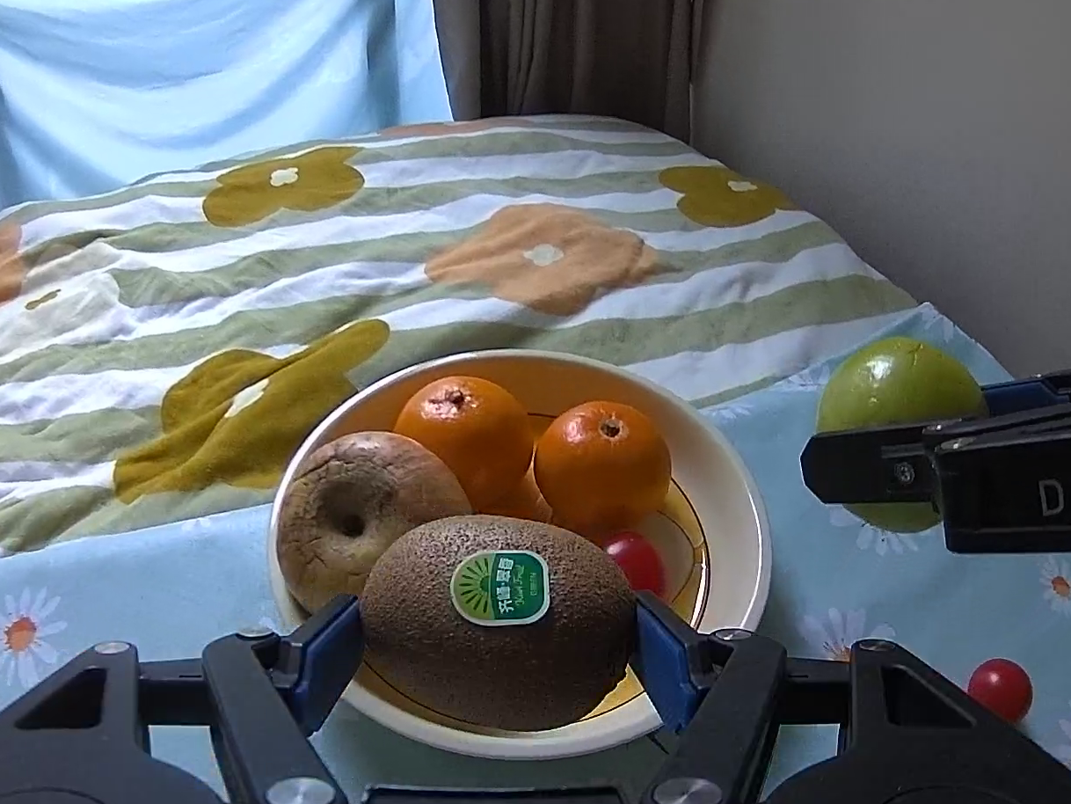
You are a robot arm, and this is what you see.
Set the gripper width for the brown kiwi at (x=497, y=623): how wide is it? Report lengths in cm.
5.8 centimetres
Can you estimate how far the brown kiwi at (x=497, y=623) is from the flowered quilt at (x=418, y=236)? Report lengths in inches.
31.6 inches
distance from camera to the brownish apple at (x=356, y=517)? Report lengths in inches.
8.6 inches
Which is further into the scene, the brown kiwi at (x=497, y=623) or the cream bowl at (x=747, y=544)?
the cream bowl
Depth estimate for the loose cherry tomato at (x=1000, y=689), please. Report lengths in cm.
20.2 centimetres
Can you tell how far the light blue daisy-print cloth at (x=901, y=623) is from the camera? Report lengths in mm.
253 millimetres
